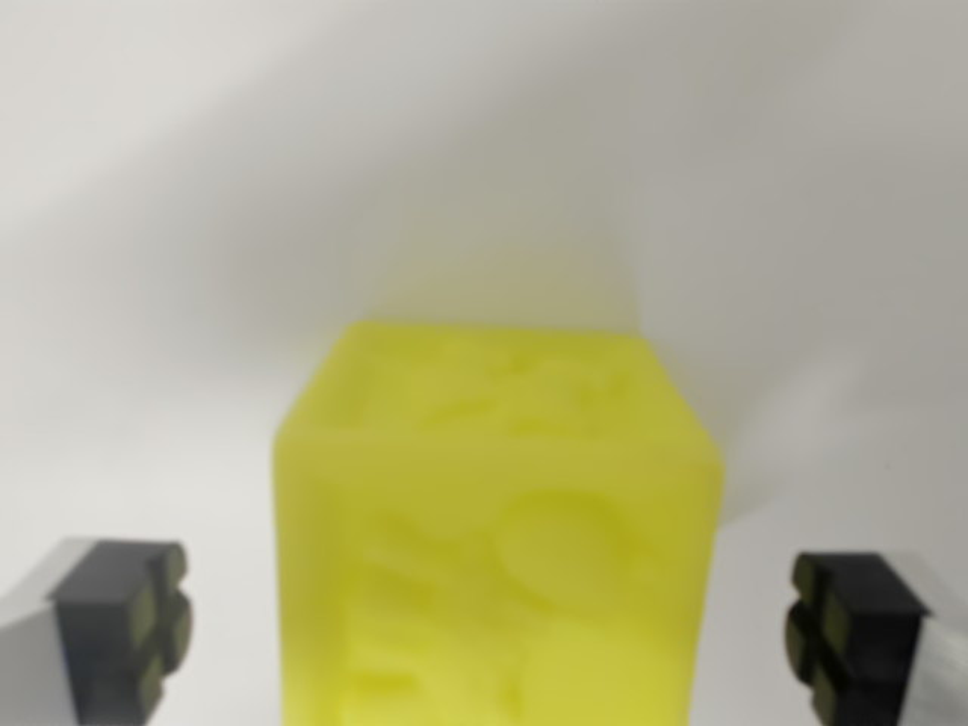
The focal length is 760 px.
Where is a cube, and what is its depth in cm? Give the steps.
Pixel: (499, 492)
Endpoints: (277, 524), (714, 524)
Apparent size = 714 − 277 = 437 px
Real size ≈ 5.4 cm
Distance from the camera = focal length × real size / apparent size = 760 × 5.4 / 437 = 9.4 cm
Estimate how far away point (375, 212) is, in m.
0.132
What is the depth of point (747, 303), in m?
0.138
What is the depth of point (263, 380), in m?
0.141
